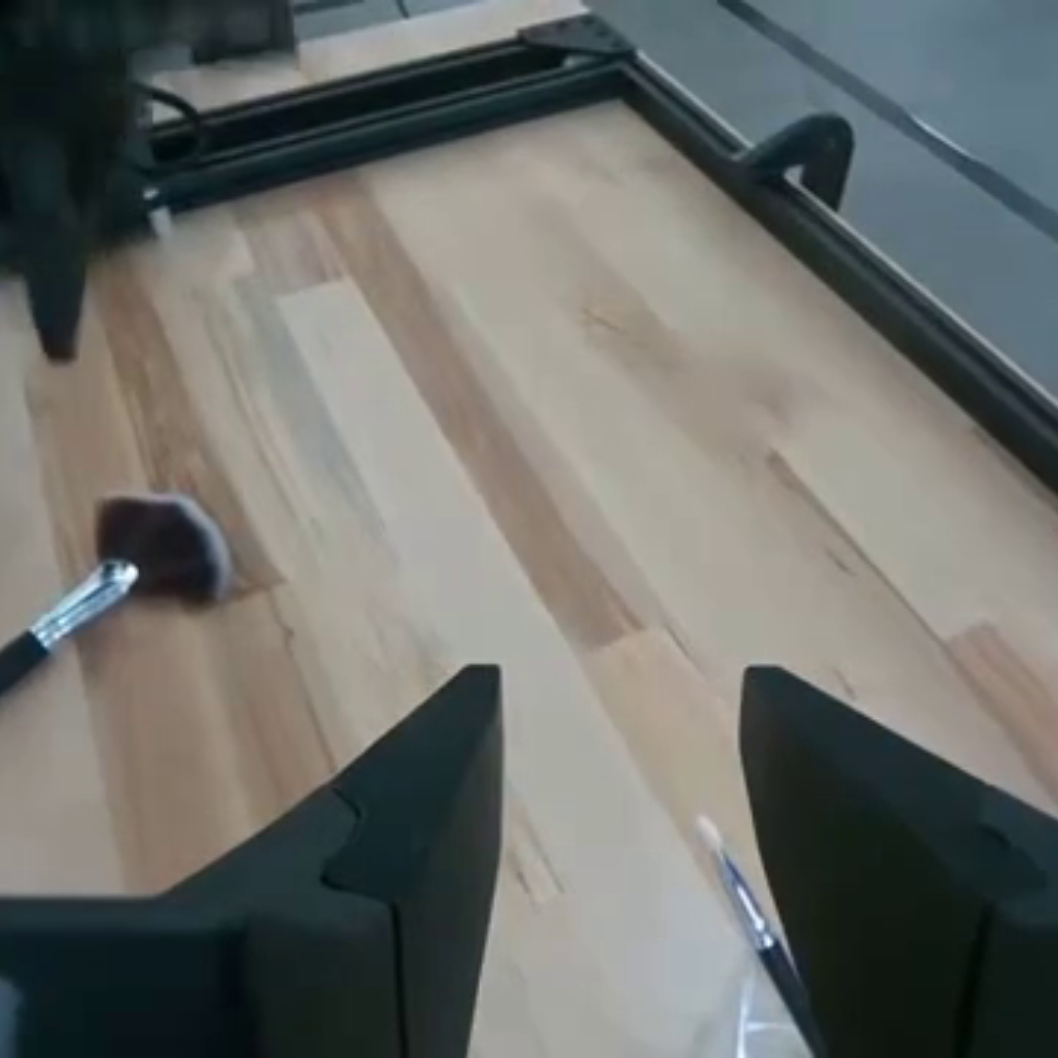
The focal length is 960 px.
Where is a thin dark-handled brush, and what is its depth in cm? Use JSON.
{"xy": [160, 539], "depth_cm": 40.7}
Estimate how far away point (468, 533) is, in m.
0.409
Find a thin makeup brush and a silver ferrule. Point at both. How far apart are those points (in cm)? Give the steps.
Thin makeup brush: pixel (753, 930), depth ≈ 30.7 cm
Silver ferrule: pixel (101, 589), depth ≈ 38.6 cm
Difference in the image plane ≈ 26.7 cm
Depth difference = 38.6 − 30.7 = 7.9 cm
Distance = √(difference in the image plane² + depth difference²) = √(26.7² + 7.9²) = 27.8 cm
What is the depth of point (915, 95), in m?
2.406
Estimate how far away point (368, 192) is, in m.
0.573
